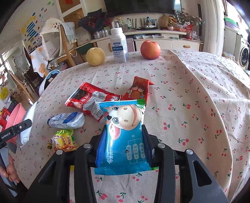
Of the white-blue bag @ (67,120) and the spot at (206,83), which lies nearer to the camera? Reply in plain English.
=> Looks like the white-blue bag @ (67,120).
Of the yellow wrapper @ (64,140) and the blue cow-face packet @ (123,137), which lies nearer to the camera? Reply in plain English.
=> Looks like the blue cow-face packet.
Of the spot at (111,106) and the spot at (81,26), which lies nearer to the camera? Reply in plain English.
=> Looks like the spot at (111,106).
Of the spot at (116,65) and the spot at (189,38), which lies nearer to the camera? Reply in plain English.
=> Looks like the spot at (116,65).
